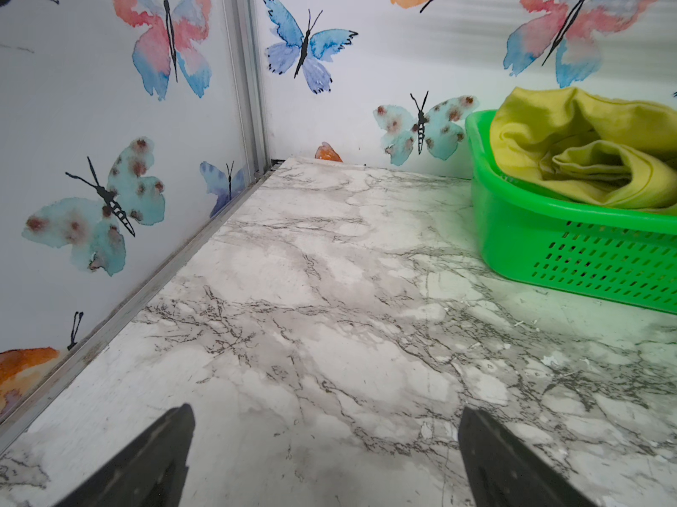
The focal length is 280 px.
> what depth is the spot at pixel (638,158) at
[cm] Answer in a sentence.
The estimated depth of the spot at pixel (638,158) from the camera is 22.2 cm.
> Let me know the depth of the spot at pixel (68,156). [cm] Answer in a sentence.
Relative to the camera, the spot at pixel (68,156) sits at a depth of 24.0 cm.
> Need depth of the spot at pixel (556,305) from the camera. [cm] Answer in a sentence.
The range from the camera to the spot at pixel (556,305) is 27.7 cm.
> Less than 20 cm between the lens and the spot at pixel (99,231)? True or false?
False
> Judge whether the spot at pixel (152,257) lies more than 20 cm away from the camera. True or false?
True
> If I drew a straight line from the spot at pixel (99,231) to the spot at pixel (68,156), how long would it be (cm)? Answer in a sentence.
The vector from the spot at pixel (99,231) to the spot at pixel (68,156) has a length of 6.8 cm.
